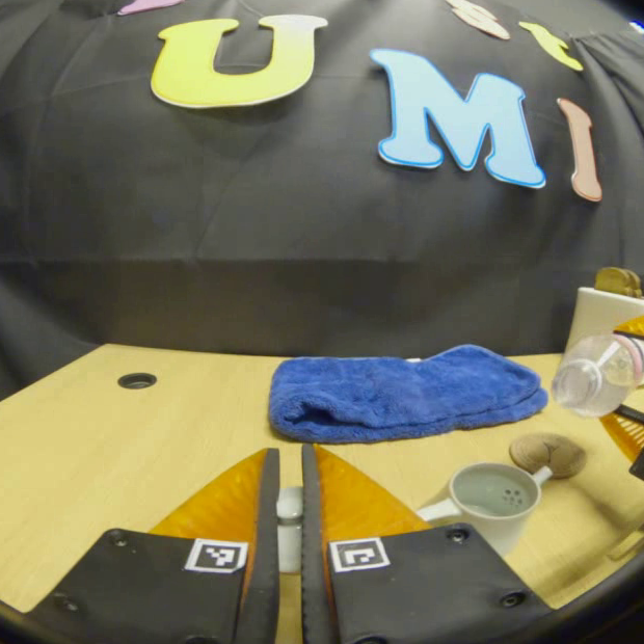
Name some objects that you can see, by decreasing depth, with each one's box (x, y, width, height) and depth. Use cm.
- blue letter m: [370, 49, 175, 139], 48.0 cm
- blue towel: [269, 345, 278, 99], 37.3 cm

